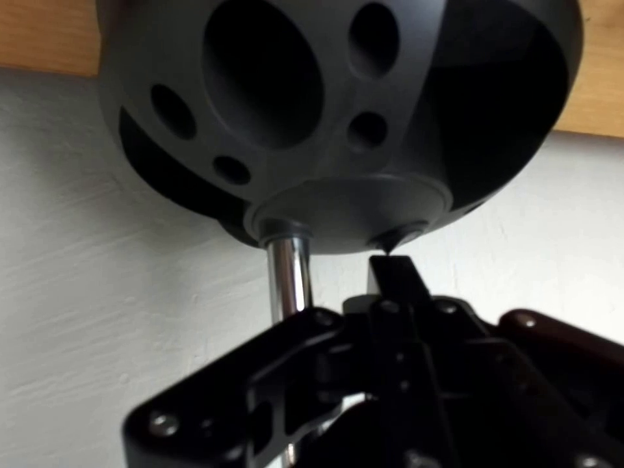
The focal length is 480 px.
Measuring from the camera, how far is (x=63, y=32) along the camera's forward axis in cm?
18.7

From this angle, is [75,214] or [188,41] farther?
[75,214]

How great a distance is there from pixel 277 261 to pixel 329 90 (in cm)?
6.0

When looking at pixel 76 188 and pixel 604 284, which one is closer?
pixel 76 188

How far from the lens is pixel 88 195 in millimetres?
230

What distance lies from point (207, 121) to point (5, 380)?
151mm

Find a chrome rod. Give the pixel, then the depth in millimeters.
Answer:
(289, 272), 152 millimeters

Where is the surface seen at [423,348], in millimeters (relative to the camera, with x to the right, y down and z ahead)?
(24, 24, 102)

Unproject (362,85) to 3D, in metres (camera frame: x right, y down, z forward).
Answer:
(0.012, -0.035, 0.114)

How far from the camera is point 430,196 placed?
5.87 inches

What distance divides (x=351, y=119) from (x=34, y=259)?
0.557 feet

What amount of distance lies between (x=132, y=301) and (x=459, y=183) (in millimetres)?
152

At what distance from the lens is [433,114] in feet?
0.49

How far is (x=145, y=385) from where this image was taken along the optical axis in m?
0.21

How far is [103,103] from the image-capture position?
15.2 centimetres

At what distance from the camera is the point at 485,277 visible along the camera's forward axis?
27.7 centimetres

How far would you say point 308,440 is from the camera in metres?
0.12

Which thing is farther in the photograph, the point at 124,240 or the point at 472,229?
the point at 472,229
